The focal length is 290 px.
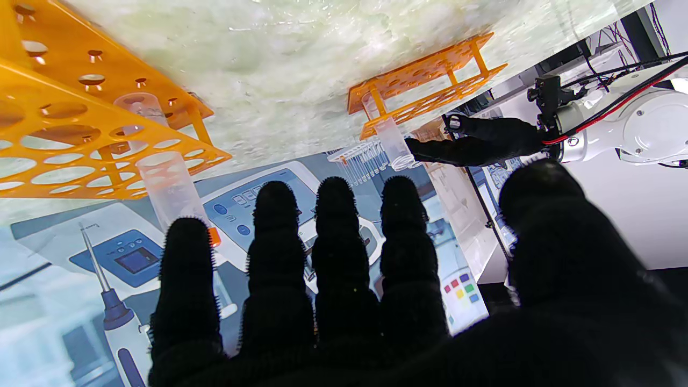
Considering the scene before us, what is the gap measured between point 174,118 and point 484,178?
1.992m

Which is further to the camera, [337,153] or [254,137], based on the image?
[337,153]

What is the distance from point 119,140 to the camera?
159mm

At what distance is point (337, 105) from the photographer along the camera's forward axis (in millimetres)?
432

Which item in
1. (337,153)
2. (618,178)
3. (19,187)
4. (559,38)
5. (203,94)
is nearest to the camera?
(19,187)

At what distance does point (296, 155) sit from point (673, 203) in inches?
150.10

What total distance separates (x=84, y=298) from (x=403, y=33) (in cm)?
60.4

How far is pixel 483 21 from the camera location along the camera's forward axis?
353 millimetres

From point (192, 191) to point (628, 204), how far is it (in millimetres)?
4024

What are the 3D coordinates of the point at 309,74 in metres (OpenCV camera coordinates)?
(-0.033, -0.123, 0.301)

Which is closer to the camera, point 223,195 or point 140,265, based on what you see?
point 140,265

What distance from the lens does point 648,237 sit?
2.946 metres

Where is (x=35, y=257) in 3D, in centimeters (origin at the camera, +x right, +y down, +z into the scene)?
(-47.6, 9.8, 44.8)

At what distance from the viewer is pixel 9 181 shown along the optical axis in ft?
0.519

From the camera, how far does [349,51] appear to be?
28.8cm

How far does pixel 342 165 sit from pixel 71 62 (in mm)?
959

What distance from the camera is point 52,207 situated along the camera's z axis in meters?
0.354

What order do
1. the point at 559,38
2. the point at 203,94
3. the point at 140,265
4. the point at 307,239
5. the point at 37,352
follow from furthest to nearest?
the point at 307,239, the point at 559,38, the point at 140,265, the point at 37,352, the point at 203,94

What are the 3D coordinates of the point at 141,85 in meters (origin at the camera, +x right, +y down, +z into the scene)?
(-0.135, -0.073, 0.196)

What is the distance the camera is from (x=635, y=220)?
2.936 meters

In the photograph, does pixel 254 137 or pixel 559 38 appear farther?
pixel 559 38

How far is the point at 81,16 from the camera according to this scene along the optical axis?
0.139 m

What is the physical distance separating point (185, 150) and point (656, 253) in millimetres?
4400
